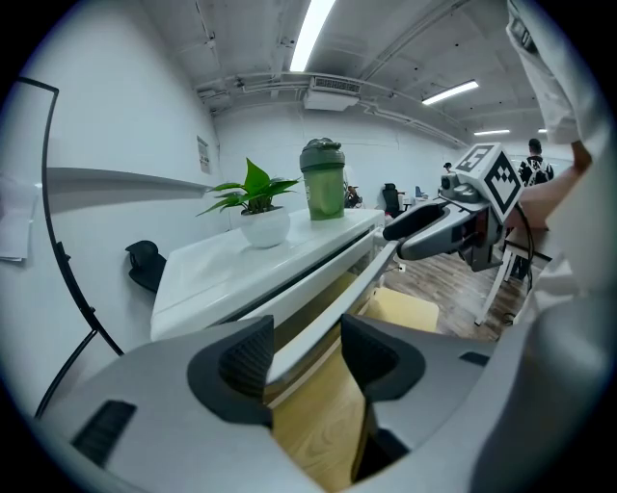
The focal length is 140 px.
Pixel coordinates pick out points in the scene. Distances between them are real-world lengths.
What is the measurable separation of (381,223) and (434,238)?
191 mm

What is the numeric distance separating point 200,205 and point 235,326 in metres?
2.414

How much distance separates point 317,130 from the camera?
2711 mm

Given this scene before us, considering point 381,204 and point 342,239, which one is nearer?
point 342,239

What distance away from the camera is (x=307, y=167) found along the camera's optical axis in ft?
0.796

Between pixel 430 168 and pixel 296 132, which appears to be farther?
pixel 430 168

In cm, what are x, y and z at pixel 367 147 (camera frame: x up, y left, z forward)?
(236.9, -149.5, 305.0)

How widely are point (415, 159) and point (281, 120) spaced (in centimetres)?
394.4

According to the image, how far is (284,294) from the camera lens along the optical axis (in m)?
0.130

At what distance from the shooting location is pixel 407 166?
3410mm

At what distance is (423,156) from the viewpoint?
3.427 m

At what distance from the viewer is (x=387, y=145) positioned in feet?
10.268

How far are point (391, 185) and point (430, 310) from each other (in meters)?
3.813

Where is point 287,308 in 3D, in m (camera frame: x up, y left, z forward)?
(-0.059, 0.018, 0.123)

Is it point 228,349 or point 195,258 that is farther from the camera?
point 195,258

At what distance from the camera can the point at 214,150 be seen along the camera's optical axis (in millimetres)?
2215

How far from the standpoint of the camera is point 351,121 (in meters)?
2.780
